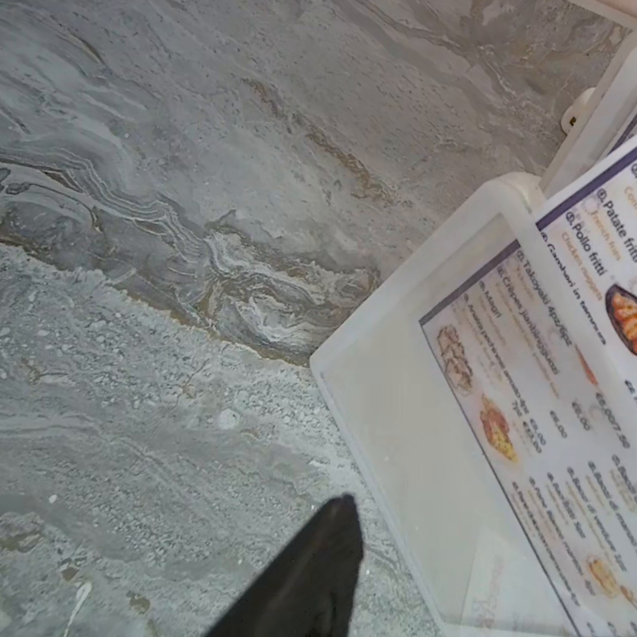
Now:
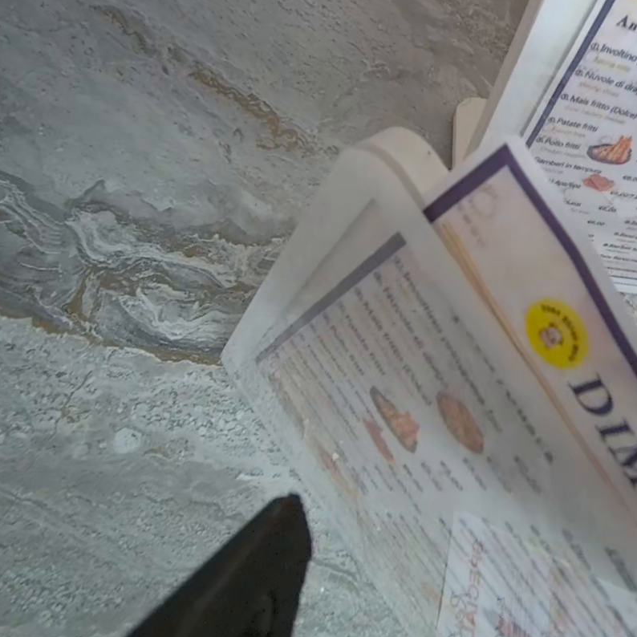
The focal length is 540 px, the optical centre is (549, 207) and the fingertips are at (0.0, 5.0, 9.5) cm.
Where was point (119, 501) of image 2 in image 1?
[217, 468]
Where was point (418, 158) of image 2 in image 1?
[529, 188]
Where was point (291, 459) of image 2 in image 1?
[354, 453]
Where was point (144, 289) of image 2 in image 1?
[255, 298]
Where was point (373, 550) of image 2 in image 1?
[412, 542]
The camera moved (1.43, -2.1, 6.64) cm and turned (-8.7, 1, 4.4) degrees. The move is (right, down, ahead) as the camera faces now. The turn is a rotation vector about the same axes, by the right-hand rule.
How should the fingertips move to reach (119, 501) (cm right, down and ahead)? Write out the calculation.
In image 1: (217, 468)
Lens distortion: small
With the camera's turn undone = (217, 468) rotated by (8.7, -1, -4.4) degrees = (242, 398)
Parallax in x = 242 - 119 = 123 px
Pixels from centre = 242 - 549 = -307 px
Depth = (focal length · move right - pixels from centre · move ahead) / parallax = (540 · 1.43 - (-307) · 6.64) / 123 = (772.2 - (-2038.48)) / 123 = 2810.68 / 123 = 22.9 cm
Right of the camera ≈ -18.3 cm
Down from the camera ≈ 11.7 cm
From the fingertips = (right, down, depth) - fingertips = (-18.3, 11.7, 22.9) - (0.0, 5.0, 9.5) = (-18.3, 6.7, 13.4) cm
Would the fingertips close on that exact spot? no
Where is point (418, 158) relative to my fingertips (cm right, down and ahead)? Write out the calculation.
In image 1: (529, 188)
Lens distortion: small
With the camera's turn undone = (529, 188) rotated by (8.7, -1, -4.4) degrees = (515, 107)
Parallax in x = 515 - 418 = 97 px
Pixels from centre = 515 - 549 = -34 px
Depth = (focal length · move right - pixels from centre · move ahead) / parallax = (540 · 1.43 - (-34) · 6.64) / 97 = (772.2 - (-225.76)) / 97 = 997.96 / 97 = 10.3 cm
Right of the camera = (x - centre x) · depth / focal length = (418 - 549) · 10.3 / 540 = -2.5 cm
Down from the camera = (y - centre y) · depth / focal length = (158 - 207) · 10.3 / 540 = -0.9 cm
From the fingertips = (right, down, depth) - fingertips = (-2.5, -0.9, 10.3) - (0.0, 5.0, 9.5) = (-2.5, -5.9, 0.8) cm
Would the fingertips close on that exact spot? no
